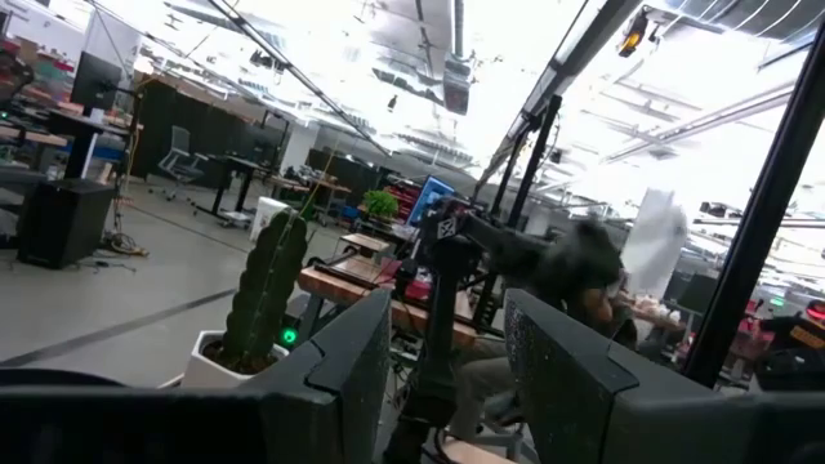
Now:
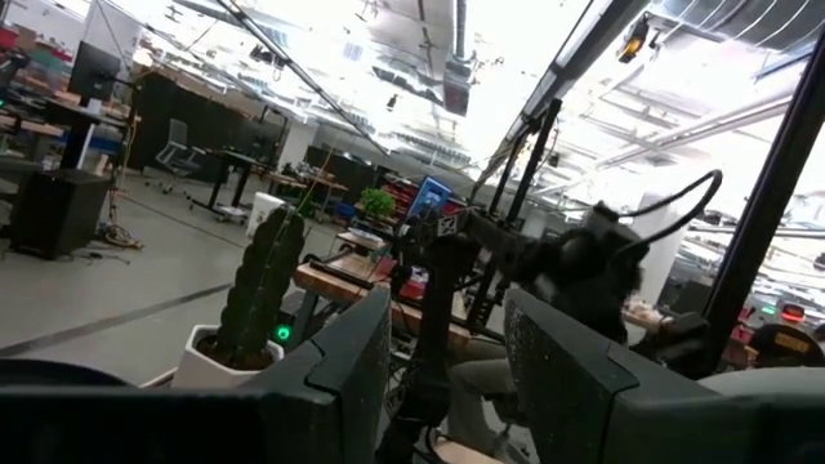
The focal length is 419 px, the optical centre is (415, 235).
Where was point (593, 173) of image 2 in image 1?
[596, 168]
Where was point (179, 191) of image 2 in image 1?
[183, 197]
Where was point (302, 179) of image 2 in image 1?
[305, 182]
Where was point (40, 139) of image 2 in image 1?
[45, 150]
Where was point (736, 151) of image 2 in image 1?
[739, 142]
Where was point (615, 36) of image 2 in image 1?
[614, 31]
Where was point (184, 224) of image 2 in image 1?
[189, 231]
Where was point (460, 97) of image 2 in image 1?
[460, 96]
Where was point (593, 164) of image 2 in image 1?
[596, 159]
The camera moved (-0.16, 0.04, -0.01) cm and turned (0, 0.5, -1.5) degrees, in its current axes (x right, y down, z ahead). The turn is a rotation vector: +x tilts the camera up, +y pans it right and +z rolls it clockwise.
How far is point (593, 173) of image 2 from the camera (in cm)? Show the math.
Same point in image 1: (596, 168)
Lens distortion: small
With the camera's turn undone = (596, 168) rotated by (0, -0.5, 1.5) degrees = (593, 173)
Shift in x = 593 - 593 = 0 px, too small to triangulate
Depth by eye ~ 533.6 cm
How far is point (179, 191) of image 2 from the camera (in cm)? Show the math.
Same point in image 1: (183, 197)
Lens distortion: small
With the camera's turn undone = (183, 197) rotated by (0, -0.5, 1.5) degrees = (179, 191)
Shift in x = 179 - 179 = 0 px, too small to triangulate
Depth by eye ~ 584.3 cm
